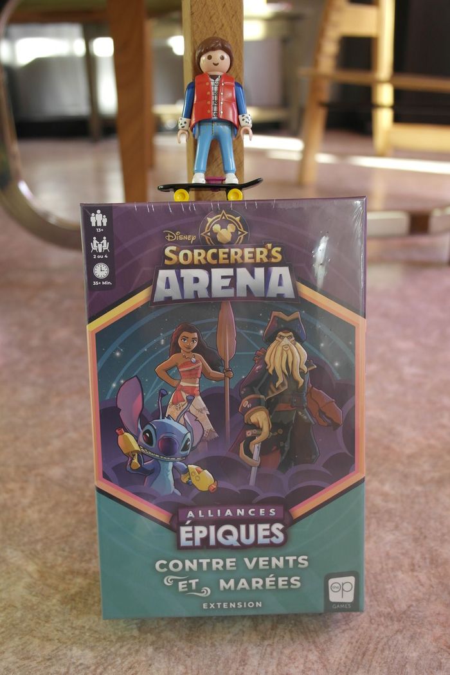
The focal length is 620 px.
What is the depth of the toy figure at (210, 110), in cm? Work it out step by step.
Endpoints: (206, 39), (205, 183)
Actual span ≈ 7.5 cm
Apparent span = √((206 - 205)² + (183 - 39)²) = 144 px
Distance from the camera = focal length · actual span / apparent span = 620 · 7.5 / 144 = 32.3 cm
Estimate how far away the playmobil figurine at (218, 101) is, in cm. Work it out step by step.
Endpoints: (208, 38), (205, 183)
Actual span ≈ 7.5 cm
Apparent span = √((208 - 205)² + (183 - 38)²) = 145 px
Distance from the camera = focal length · actual span / apparent span = 620 · 7.5 / 145 = 32.1 cm
